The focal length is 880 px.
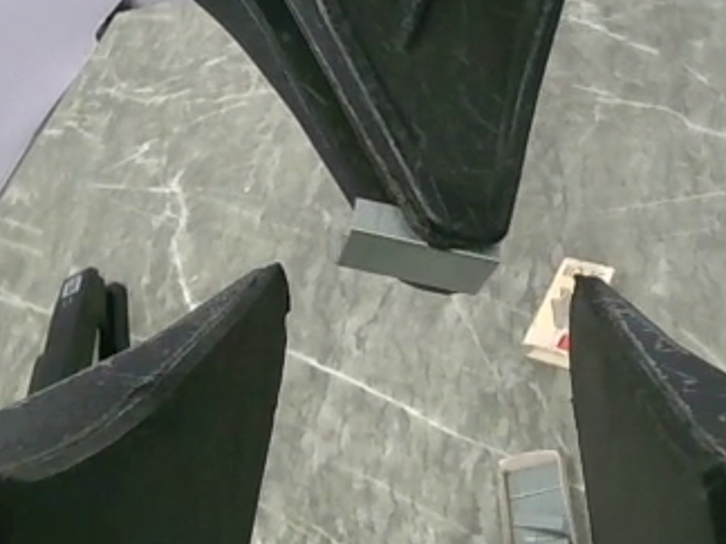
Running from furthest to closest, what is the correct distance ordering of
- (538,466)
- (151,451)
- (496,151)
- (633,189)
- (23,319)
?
(23,319)
(633,189)
(538,466)
(496,151)
(151,451)

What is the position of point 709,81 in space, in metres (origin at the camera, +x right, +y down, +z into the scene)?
(0.209, -0.114, 0.503)

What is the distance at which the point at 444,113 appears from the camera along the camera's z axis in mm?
138

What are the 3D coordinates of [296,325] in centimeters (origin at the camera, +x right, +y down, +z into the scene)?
(-3.9, 3.2, 54.8)

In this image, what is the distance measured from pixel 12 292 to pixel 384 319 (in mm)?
337

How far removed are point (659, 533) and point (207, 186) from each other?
24.11 inches

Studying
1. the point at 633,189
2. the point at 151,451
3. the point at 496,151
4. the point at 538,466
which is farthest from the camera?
the point at 633,189

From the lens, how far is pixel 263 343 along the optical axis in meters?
0.137

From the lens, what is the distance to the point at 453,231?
0.133m

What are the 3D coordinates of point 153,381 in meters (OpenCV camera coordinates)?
(-0.023, 0.012, 0.100)

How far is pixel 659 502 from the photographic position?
0.267ft

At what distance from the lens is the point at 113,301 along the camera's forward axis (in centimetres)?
62.9

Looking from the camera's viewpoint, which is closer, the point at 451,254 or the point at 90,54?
the point at 451,254

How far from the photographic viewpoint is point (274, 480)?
491 millimetres

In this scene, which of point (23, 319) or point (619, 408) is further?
point (23, 319)

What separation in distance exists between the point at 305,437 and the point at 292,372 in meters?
0.046

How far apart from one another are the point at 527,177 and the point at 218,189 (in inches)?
9.71

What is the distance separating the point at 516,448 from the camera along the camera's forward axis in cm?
43.3

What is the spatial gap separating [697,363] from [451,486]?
0.349m

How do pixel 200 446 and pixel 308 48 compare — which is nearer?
pixel 200 446

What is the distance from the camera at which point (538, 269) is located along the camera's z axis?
0.485 m

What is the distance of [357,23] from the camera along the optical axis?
141 mm

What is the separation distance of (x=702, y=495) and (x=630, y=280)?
40.3 centimetres
